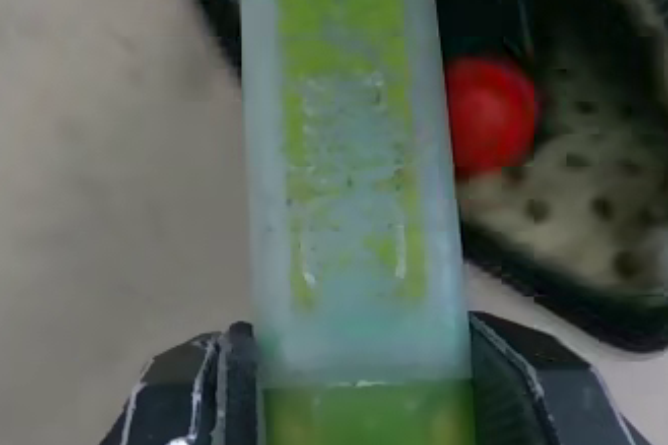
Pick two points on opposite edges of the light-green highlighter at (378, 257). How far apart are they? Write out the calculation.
True span ≈ 2.4 cm
Edge pixels: (255, 268), (459, 251)
Span in the image = √((459 - 255)² + (268 - 251)²) = 205 px
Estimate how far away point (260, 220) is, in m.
0.095
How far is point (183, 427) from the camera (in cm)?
7.2
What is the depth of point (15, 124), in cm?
16.6
